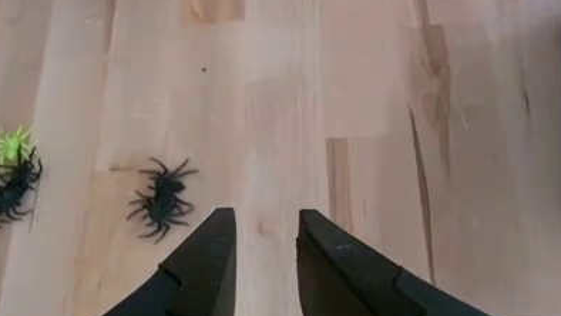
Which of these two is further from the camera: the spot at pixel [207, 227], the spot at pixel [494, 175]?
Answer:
The spot at pixel [494, 175]
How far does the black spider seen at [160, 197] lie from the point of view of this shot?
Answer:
Around 0.243 meters
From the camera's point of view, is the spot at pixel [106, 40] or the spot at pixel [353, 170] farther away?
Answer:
The spot at pixel [106, 40]
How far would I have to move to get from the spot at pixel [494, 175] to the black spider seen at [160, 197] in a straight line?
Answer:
Around 0.167 meters
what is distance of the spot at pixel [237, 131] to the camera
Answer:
Around 0.253 meters
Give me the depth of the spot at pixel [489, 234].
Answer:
Around 0.222 meters
